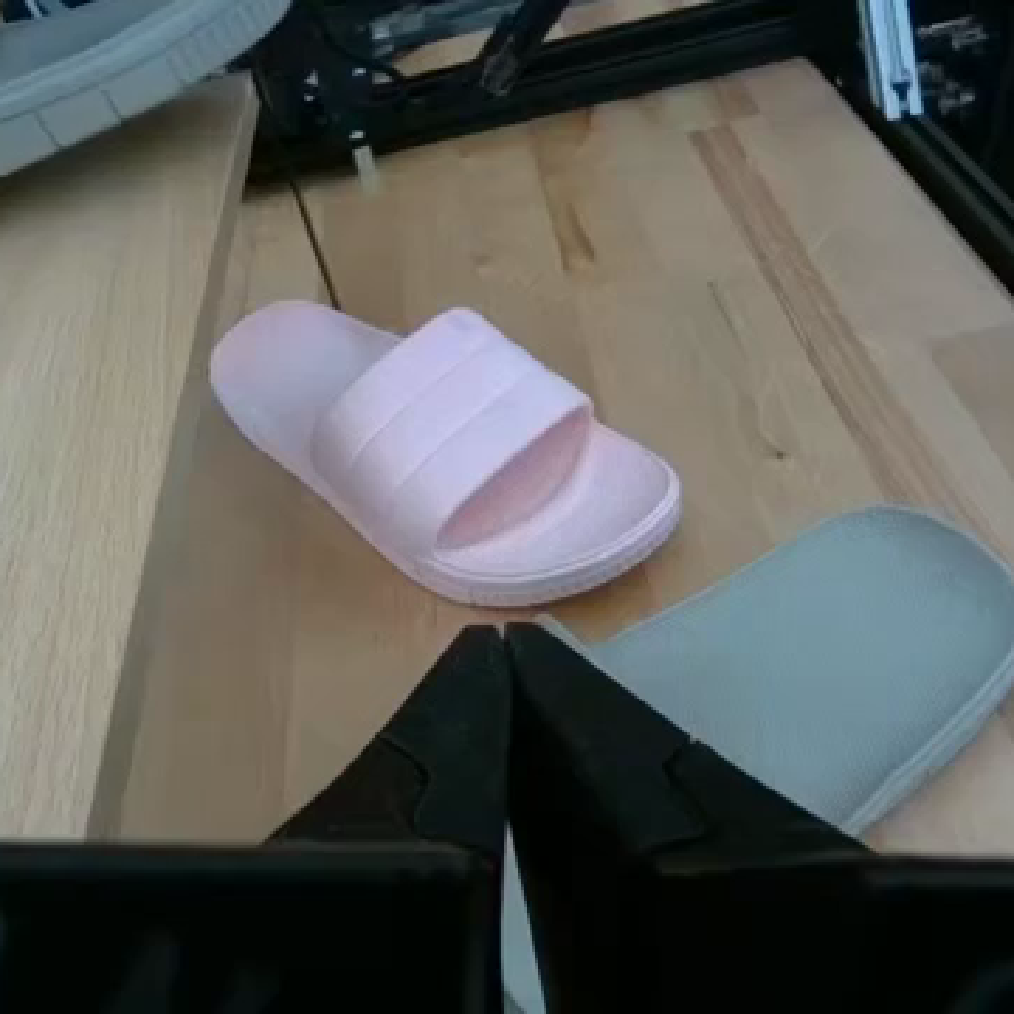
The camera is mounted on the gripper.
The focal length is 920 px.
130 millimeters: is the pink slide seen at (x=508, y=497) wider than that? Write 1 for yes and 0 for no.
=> 0
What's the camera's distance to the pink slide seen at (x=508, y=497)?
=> 36 centimeters
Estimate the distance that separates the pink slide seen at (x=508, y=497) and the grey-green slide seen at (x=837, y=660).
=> 13 centimeters
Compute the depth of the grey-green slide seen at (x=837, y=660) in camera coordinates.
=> 29 centimeters
